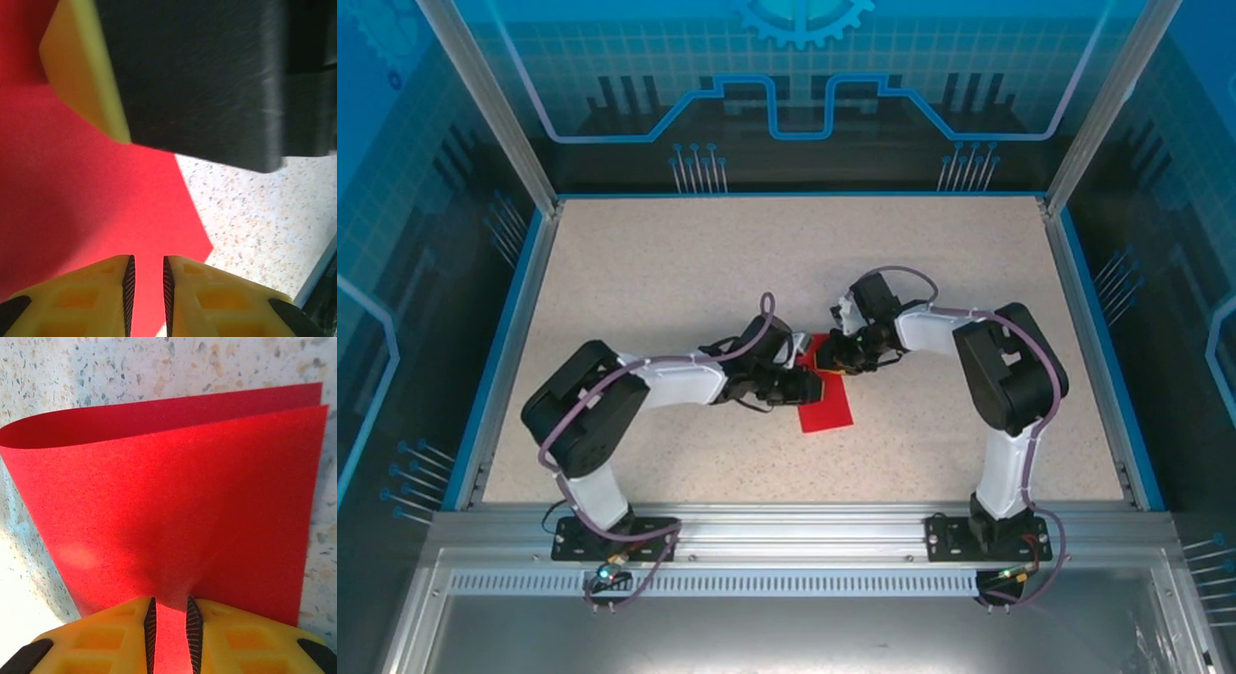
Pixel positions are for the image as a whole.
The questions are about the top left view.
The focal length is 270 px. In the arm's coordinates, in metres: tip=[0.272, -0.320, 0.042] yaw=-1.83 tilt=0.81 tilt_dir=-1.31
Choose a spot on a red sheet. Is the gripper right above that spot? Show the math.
Red sheet: at (61, 175)
Going straight down, the gripper lands at: (102, 243)
Gap right in the image ≈ -0.017 m
Gap up in the image ≈ 0.031 m
Image right, in the arm's axes = (cos(yaw), sin(yaw)) = (cos(-1.83), sin(-1.83)) = (-0.256, -0.967)
Image up, in the arm's axes = (-sin(yaw), cos(yaw)) = (0.967, -0.256)
Move = gap right × image right + gap up × image up = -0.017 × (-0.256, -0.967) + 0.031 × (0.967, -0.256) = (0.034, 0.009) m
New position = tip + move = (0.272, -0.320) + (0.034, 0.009) = (0.306, -0.311) m
Distance to move = √(0.034² + 0.009²) = 0.035 m
Lined up (within 0.02 m)? 0.035 ≥ 0.02, so no
